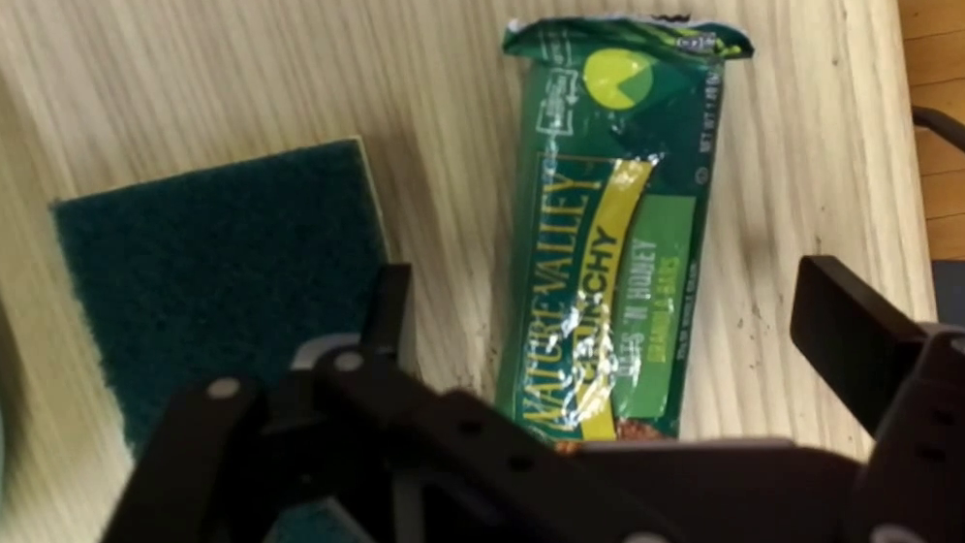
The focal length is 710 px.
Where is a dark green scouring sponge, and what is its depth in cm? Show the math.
Pixel: (223, 256)
Edges: (89, 327), (384, 254)
Span in pixels = √((384 - 89)² + (327 - 254)²) = 304 px
Actual span ≈ 7.0 cm
Depth = focal length · actual span / span in pixels = 710 · 7.0 / 304 = 16.3 cm
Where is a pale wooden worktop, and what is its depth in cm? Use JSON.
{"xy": [233, 62], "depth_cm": 16.7}
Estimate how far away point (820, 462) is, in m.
0.090
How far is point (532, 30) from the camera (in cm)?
15.3
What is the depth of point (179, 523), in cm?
8.0
